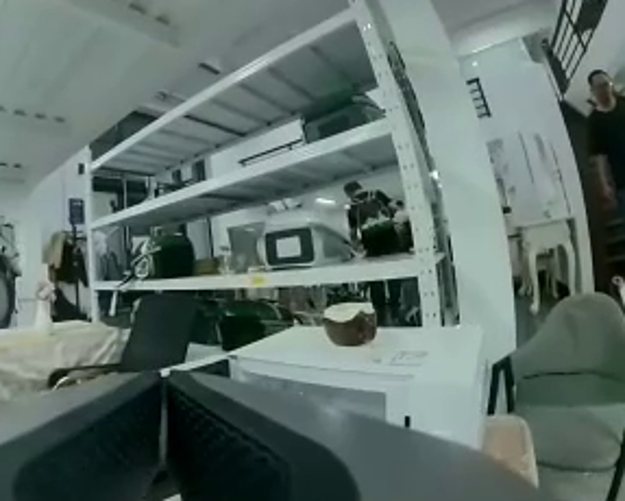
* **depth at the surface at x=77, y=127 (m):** 2.80
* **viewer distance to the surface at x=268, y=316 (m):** 1.53
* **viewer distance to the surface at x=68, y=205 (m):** 4.02
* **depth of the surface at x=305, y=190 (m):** 1.78
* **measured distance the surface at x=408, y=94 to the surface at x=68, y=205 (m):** 4.85
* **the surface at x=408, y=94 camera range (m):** 1.50
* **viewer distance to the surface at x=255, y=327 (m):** 1.51
